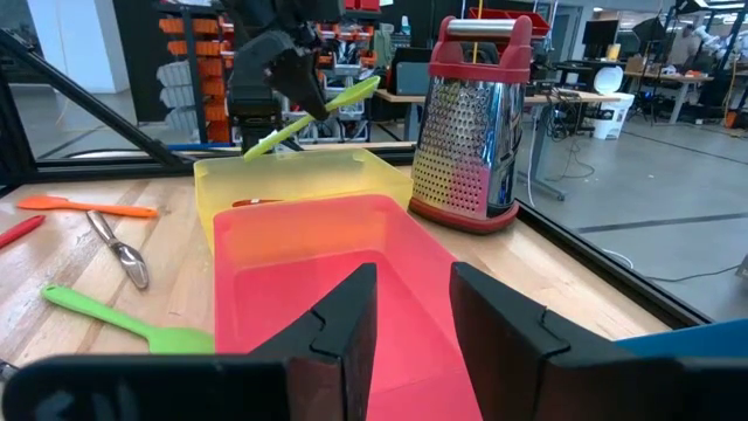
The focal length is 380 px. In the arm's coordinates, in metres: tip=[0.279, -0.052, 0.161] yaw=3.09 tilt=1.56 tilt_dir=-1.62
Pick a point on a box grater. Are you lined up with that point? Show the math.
Box grater: at (471, 126)
Going straight down, the gripper lands: below the image
Offset right in the image ≈ 0.106 m
Offset up in the image ≈ 0.383 m
Image right, in the arm's axes = (cos(yaw), sin(yaw)) = (cos(3.09), sin(3.09)) = (-0.999, 0.052)
Image up, in the arm's axes = (-sin(yaw), cos(yaw)) = (-0.052, -0.999)
Move = offset right * image right + offset up * image up = 0.106 * (-0.999, 0.052) + 0.383 * (-0.052, -0.999) = (-0.126, -0.377) m
New position = tip + move = (0.279, -0.052) + (-0.126, -0.377) = (0.153, -0.429) m
Length of the move = sqrt((-0.126)^2 + (-0.377)^2) = 0.397 m
Lined up (within 0.02 m)? 0.397 >= 0.02, so no
